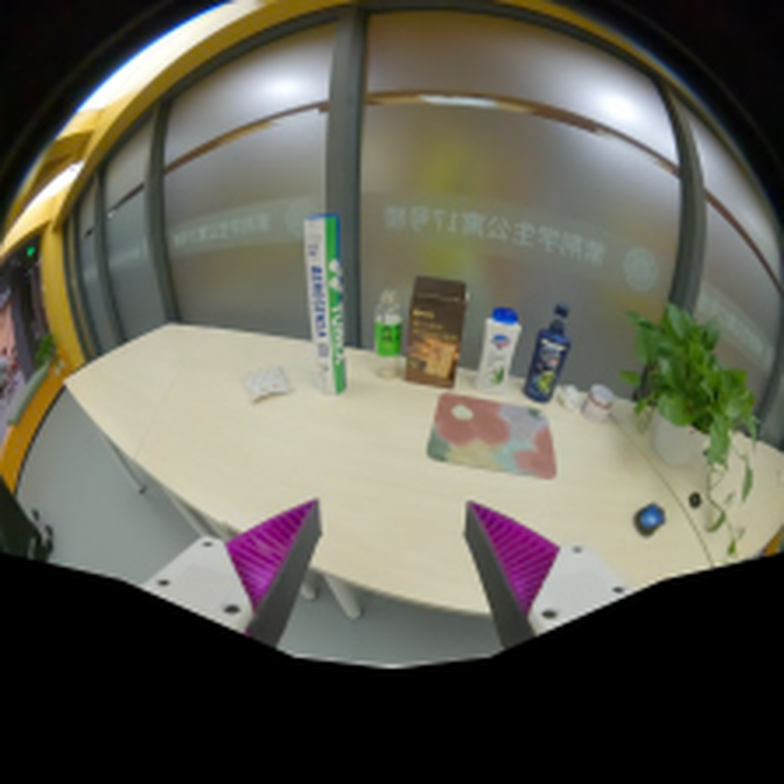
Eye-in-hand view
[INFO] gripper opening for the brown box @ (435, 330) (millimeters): 105
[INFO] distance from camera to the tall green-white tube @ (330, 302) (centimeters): 56.2
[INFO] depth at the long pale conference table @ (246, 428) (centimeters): 59.0
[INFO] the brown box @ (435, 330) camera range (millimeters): 640
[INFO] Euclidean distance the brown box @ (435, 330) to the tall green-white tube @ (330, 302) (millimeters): 228
